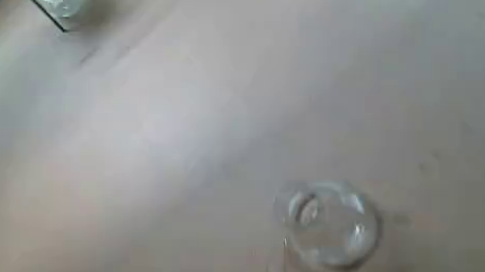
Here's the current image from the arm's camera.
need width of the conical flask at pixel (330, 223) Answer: 10.2cm
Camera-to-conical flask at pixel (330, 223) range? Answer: 43.4cm
